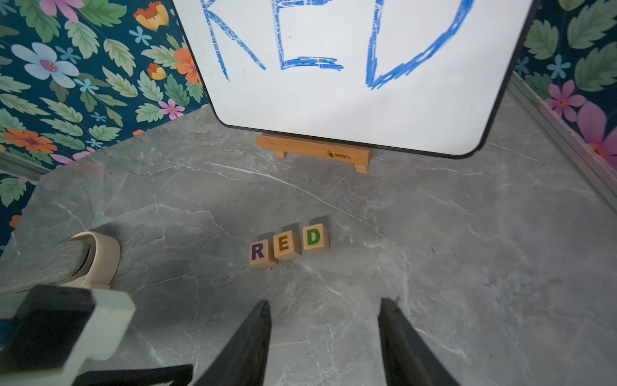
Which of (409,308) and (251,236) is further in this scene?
(251,236)

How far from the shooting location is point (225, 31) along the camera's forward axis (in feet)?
0.958

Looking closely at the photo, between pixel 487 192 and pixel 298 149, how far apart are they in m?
0.268

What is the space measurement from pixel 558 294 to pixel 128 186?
75.3 centimetres

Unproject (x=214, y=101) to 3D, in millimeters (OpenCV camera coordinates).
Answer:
(-183, -142, 380)

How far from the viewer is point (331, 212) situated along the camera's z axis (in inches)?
13.10

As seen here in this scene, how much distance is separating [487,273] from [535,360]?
0.078 m

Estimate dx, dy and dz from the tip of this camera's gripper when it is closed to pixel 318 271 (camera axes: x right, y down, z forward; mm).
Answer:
(0, 59, 207)

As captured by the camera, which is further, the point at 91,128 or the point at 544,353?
the point at 91,128

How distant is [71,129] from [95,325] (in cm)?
69.4

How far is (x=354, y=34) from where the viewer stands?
0.766ft

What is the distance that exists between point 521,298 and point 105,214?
2.432 ft

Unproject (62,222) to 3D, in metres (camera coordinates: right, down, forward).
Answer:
(-0.607, 0.077, 0.512)

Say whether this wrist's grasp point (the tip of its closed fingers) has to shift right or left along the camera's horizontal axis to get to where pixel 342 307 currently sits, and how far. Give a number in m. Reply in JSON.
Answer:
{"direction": "right", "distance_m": 0.030}

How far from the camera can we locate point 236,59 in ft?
1.026

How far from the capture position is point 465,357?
0.742 ft

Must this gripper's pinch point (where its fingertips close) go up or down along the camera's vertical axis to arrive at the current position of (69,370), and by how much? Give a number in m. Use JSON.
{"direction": "down", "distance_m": 0.032}

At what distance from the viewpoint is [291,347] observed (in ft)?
0.897

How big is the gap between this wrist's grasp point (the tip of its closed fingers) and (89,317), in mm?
132

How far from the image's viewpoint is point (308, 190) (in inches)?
14.21

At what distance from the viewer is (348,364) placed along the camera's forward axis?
251 mm

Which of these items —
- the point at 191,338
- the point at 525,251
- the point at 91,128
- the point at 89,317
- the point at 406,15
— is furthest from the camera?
the point at 91,128

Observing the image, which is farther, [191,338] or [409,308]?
[191,338]

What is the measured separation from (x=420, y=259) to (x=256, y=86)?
32.3 cm

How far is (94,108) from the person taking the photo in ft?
1.689

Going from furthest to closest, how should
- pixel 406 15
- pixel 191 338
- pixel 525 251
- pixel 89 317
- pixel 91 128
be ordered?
pixel 91 128 > pixel 191 338 > pixel 525 251 > pixel 406 15 > pixel 89 317

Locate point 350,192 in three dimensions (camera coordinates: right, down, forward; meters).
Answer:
(0.050, 0.007, 0.338)
